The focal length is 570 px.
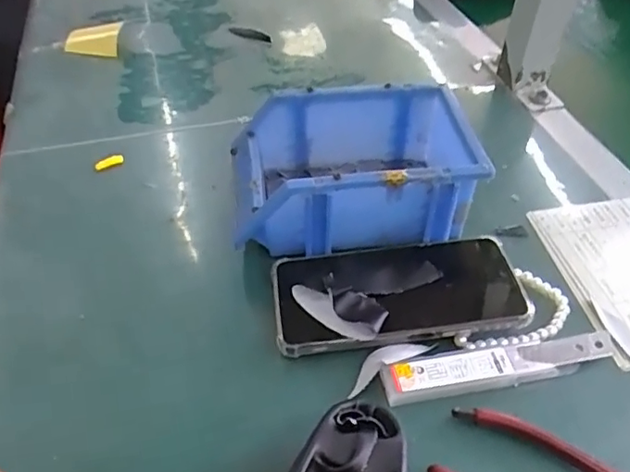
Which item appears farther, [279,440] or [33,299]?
[33,299]

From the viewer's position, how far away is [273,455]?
1.067 ft

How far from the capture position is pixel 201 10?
804 mm

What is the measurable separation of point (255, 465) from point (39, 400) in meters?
0.145

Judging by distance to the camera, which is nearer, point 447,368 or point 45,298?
point 447,368

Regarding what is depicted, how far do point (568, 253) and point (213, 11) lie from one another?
1.944ft

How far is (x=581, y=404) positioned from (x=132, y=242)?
339 mm

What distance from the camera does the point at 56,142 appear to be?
537mm

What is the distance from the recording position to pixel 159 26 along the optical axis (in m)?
0.756

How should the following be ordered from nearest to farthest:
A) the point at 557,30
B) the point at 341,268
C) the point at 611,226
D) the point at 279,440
1. the point at 279,440
2. the point at 341,268
3. the point at 611,226
4. the point at 557,30

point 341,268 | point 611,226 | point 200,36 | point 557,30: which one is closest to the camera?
point 341,268

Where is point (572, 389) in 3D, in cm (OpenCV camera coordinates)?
(15.8, 9.4, 34.8)

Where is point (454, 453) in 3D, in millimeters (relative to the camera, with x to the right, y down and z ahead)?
(80, 125, 325)

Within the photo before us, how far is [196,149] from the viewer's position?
21.09 inches

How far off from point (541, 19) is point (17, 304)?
528 mm

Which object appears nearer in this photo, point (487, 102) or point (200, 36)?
point (487, 102)

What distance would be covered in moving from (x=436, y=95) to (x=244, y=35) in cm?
34.4

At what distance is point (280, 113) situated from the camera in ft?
1.512

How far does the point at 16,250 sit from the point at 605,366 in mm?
439

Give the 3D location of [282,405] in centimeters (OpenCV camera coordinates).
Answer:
(-2.0, 10.3, 34.5)

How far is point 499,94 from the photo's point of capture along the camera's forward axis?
62.0cm

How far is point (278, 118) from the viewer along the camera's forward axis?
462 mm

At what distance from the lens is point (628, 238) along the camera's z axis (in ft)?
1.464
